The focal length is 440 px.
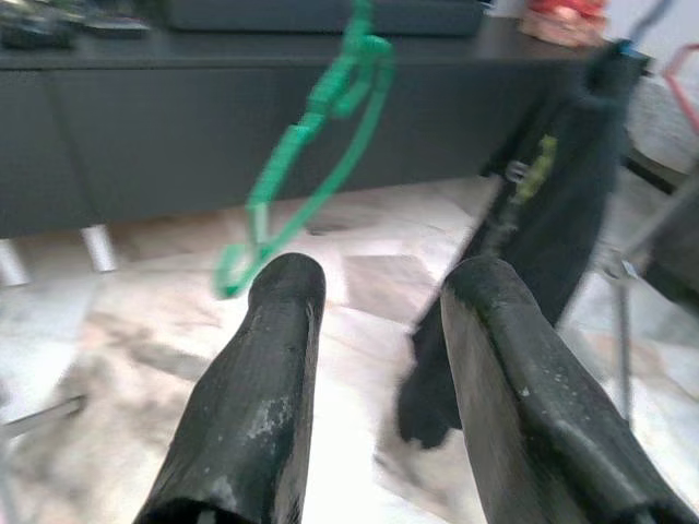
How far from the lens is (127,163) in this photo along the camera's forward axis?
0.854 m

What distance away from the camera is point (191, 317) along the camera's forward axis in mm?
1032

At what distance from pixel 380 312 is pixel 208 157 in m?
0.557

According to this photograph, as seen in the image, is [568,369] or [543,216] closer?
[568,369]

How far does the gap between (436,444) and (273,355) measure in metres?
0.813

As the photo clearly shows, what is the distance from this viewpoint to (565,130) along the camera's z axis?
0.441 meters

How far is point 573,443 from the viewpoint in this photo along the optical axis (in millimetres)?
67

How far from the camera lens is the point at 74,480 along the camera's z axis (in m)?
0.751

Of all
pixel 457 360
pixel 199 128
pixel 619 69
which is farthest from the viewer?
pixel 199 128

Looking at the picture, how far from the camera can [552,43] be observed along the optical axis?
3.964 feet

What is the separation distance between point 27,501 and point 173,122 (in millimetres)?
705

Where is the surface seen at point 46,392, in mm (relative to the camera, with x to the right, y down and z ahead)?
(-606, 253, 849)

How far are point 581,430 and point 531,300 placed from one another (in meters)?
0.023

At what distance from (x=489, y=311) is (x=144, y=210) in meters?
0.970

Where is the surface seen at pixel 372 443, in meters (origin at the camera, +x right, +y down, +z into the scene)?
(0.036, 0.357, 0.867)

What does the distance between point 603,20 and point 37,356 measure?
64.81 inches

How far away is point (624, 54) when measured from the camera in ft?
1.332

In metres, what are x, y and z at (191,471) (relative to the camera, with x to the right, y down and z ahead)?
(-0.024, 0.031, 0.065)

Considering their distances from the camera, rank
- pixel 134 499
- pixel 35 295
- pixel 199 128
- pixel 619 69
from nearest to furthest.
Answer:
pixel 619 69, pixel 134 499, pixel 199 128, pixel 35 295

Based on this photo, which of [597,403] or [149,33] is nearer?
[597,403]

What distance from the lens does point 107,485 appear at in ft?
2.463

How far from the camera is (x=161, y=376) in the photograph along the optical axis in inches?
35.73

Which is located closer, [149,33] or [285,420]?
[285,420]
